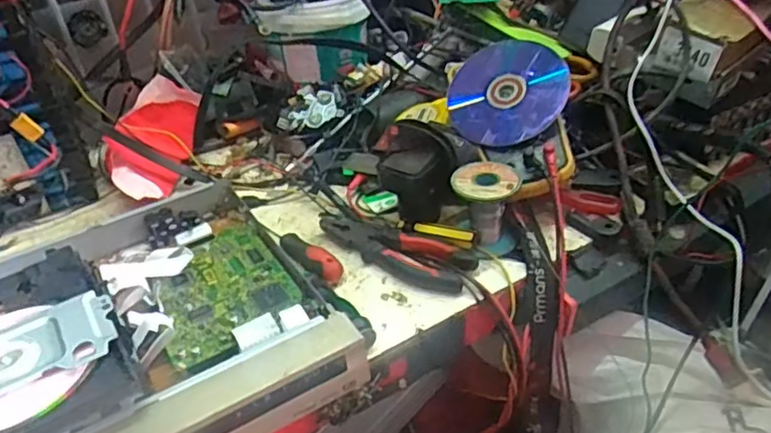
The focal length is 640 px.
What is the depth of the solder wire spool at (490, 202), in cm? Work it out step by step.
Edges: (493, 161), (494, 256)
Real size parallel to the image plane ≈ 8.6 cm
Size in the image = sqrt((494 - 493)^2 + (256 - 161)^2) = 95 px
Distance from the camera = focal length * real size / size in the image = 640 * 8.6 / 95 = 57.9 cm
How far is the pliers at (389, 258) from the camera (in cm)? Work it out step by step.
Edges: (319, 222), (477, 266)
Real size parallel to the image plane ≈ 15.1 cm
Size in the image = sqrt((477 - 319)^2 + (266 - 222)^2) = 164 px
Distance from the camera = focal length * real size / size in the image = 640 * 15.1 / 164 = 58.9 cm
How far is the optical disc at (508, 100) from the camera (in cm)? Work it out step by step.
Edges: (446, 93), (569, 93)
Real size parallel to the image plane ≈ 12.0 cm
Size in the image = 569 - 446 = 123 px
Distance from the camera = focal length * real size / size in the image = 640 * 12.0 / 123 = 62.4 cm
